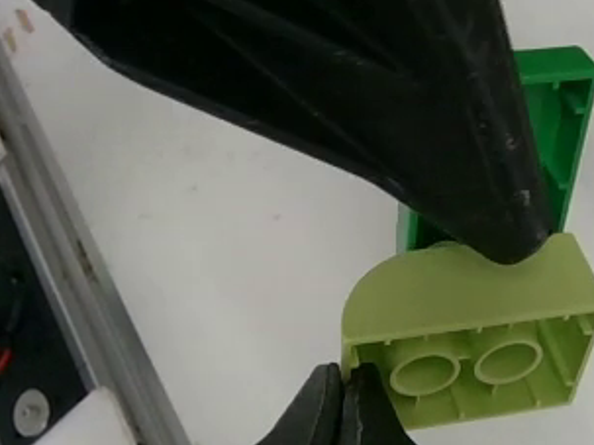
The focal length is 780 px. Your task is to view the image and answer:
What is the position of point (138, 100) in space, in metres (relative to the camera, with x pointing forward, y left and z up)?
(0.534, 0.104, 0.080)

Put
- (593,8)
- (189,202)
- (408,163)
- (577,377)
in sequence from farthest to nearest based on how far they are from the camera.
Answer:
(189,202) > (593,8) > (577,377) > (408,163)

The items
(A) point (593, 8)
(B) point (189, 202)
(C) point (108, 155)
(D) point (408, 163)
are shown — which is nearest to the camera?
(D) point (408, 163)

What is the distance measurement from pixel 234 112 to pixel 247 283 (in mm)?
331

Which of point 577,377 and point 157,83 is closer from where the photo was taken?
point 157,83

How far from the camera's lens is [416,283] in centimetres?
13.5

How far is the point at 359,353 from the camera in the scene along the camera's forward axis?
13.7 cm

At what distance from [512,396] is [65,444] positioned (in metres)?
0.398

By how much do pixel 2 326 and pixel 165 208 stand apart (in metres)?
0.134

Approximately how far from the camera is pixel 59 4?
0.118 meters

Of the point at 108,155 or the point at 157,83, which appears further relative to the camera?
the point at 108,155

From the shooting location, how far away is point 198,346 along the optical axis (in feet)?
1.496

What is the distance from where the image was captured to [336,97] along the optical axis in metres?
0.120

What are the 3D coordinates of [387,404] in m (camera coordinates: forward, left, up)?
(0.118, -0.014, -0.028)

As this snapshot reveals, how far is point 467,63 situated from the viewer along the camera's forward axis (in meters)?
0.099

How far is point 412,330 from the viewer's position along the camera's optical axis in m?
0.128

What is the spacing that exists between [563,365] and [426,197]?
0.157ft

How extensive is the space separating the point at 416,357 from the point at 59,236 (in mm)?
442

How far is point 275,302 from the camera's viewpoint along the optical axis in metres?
0.436

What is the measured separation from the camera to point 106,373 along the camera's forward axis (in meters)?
0.487

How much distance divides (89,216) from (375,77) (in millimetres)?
445

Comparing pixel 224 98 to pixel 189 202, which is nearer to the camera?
pixel 224 98

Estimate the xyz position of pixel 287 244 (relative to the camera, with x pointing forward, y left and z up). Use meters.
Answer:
(0.442, 0.005, -0.013)
